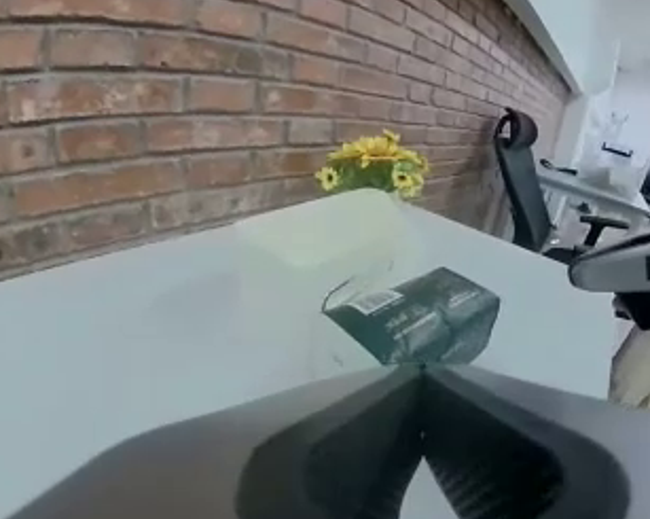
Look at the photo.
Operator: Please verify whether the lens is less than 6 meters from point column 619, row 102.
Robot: yes
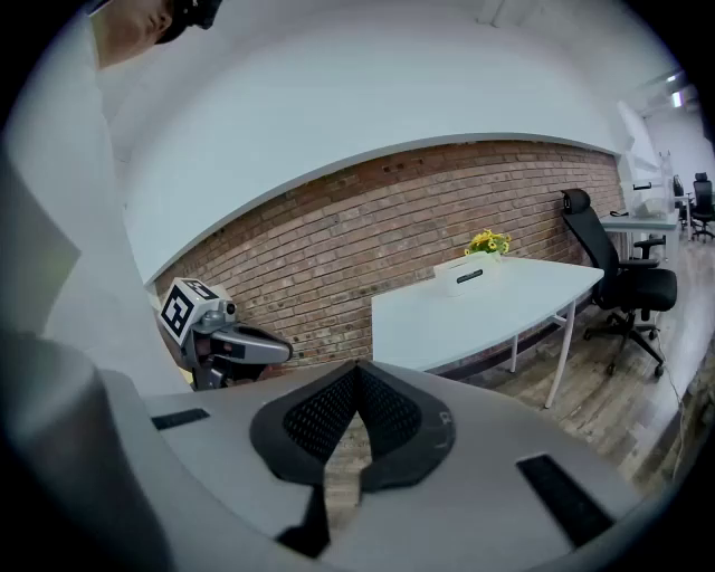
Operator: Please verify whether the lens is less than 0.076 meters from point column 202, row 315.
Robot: no
